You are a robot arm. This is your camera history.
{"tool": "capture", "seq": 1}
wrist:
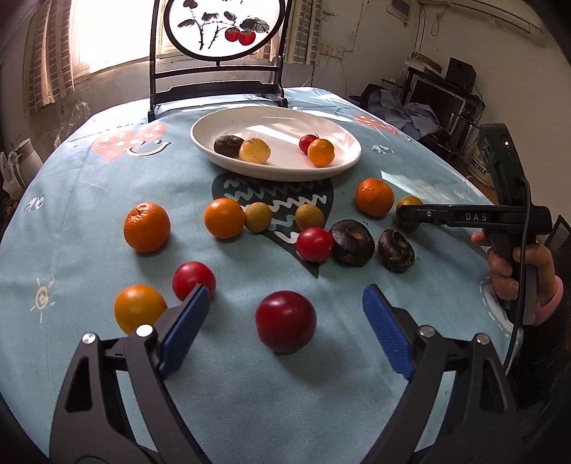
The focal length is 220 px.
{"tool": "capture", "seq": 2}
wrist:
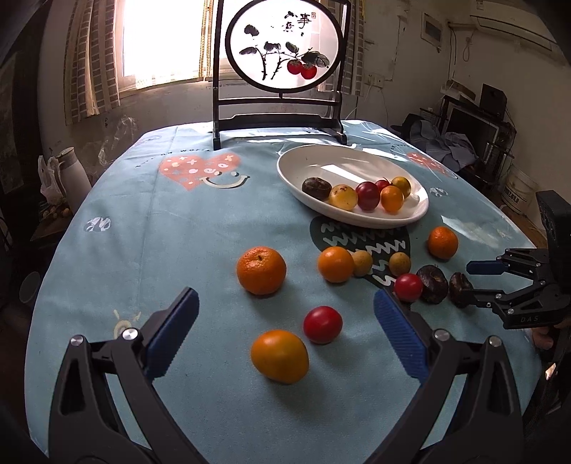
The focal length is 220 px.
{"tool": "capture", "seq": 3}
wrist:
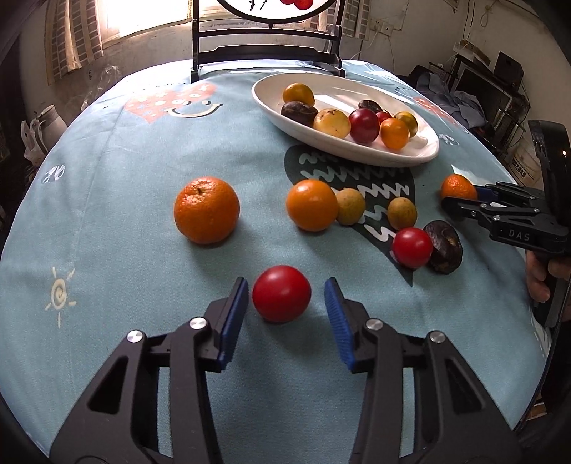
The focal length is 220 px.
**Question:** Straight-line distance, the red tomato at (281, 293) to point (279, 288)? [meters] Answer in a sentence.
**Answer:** The real-world distance between the red tomato at (281, 293) and point (279, 288) is approximately 0.003 m.

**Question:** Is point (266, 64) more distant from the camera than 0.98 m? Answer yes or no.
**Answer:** No

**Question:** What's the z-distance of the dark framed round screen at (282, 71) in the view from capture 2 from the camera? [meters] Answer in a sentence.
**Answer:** The distance from the camera to the dark framed round screen at (282, 71) in the view from capture 2 is 0.465 m.

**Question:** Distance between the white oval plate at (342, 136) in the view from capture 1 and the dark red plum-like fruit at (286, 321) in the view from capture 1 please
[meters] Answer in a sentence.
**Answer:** The white oval plate at (342, 136) in the view from capture 1 and the dark red plum-like fruit at (286, 321) in the view from capture 1 are 0.331 m apart.

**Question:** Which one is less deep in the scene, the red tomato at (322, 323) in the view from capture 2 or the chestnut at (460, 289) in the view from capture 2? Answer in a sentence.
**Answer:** Between the red tomato at (322, 323) in the view from capture 2 and the chestnut at (460, 289) in the view from capture 2, the one more in the foreground is the red tomato.

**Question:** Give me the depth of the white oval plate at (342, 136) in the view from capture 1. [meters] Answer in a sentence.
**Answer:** The white oval plate at (342, 136) in the view from capture 1 is at a depth of 0.349 m.

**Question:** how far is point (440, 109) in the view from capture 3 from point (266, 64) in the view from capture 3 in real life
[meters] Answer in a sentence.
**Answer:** Going straight from point (266, 64) in the view from capture 3 to point (440, 109) in the view from capture 3 covers 0.478 m.

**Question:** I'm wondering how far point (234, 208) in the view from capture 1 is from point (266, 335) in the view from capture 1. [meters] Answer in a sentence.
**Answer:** The distance from point (266, 335) in the view from capture 1 to point (234, 208) in the view from capture 1 is 0.106 m.

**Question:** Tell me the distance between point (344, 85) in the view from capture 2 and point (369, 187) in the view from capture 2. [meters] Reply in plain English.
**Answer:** Straight-line distance, point (344, 85) in the view from capture 2 to point (369, 187) in the view from capture 2: 0.976 m.

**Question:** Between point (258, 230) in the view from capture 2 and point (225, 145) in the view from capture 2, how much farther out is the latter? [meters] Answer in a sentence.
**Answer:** Point (225, 145) in the view from capture 2 is farther from the camera than point (258, 230) in the view from capture 2 by 0.216 m.

